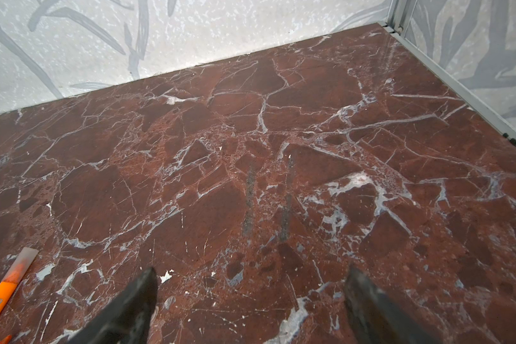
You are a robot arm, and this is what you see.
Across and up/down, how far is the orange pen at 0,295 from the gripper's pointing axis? 27.2 cm left / 14.9 cm down
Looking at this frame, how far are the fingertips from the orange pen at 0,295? 32.3 cm
